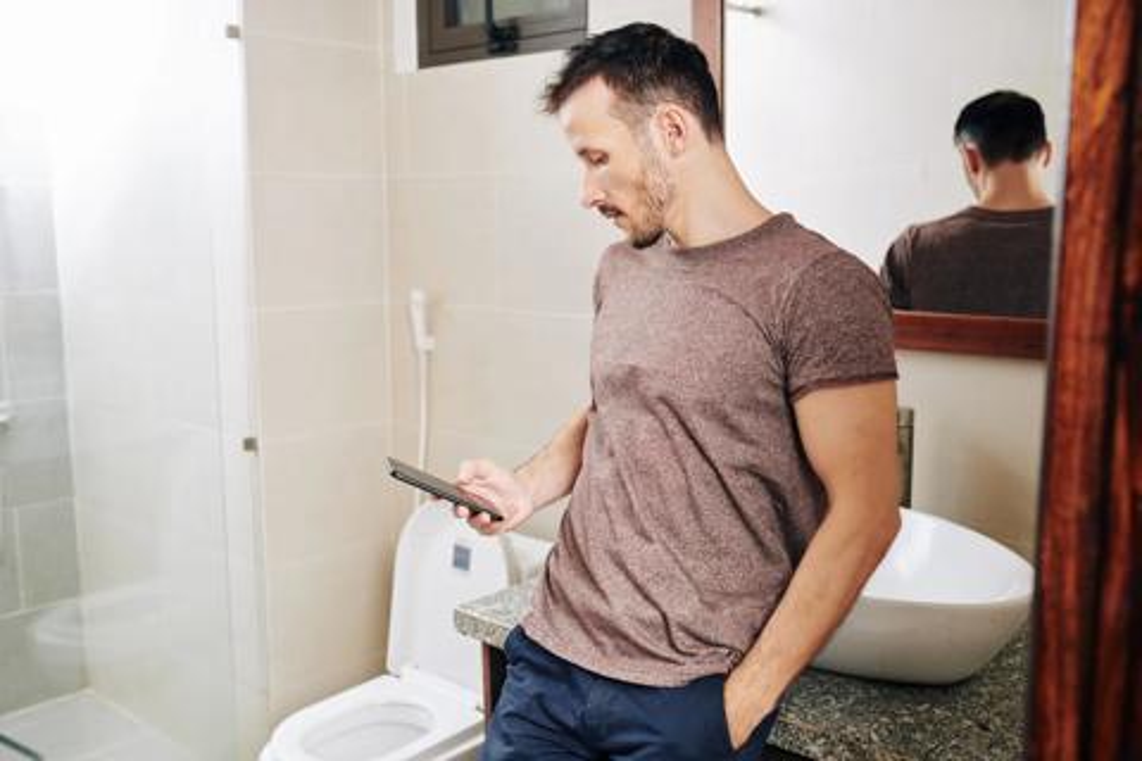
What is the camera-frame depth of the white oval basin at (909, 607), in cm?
130.8
